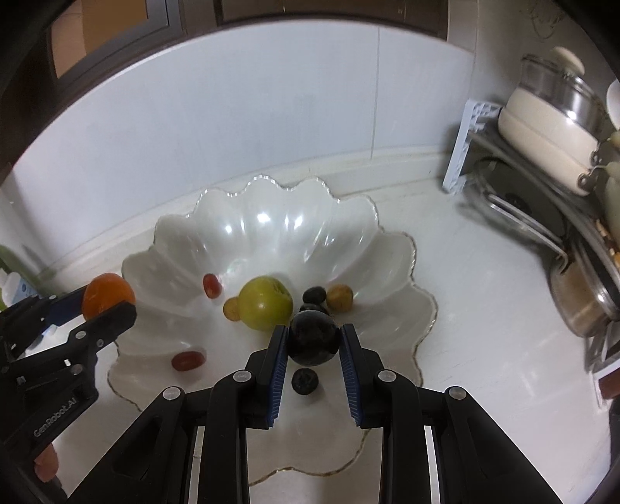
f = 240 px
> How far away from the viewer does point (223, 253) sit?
Approx. 25.9 centimeters
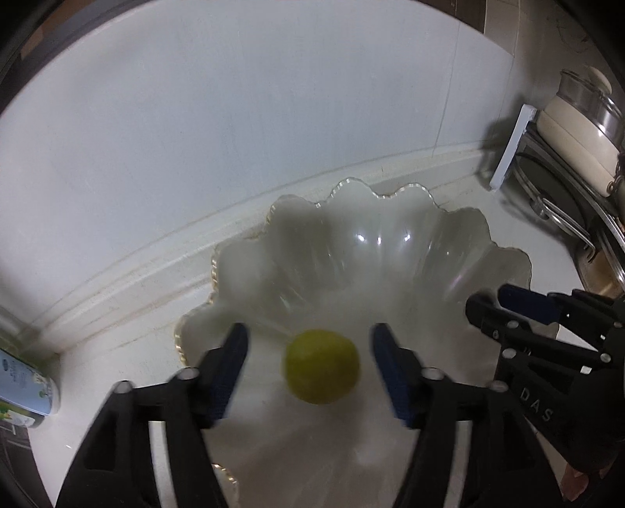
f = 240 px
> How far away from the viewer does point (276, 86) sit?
Approx. 13.5 centimeters
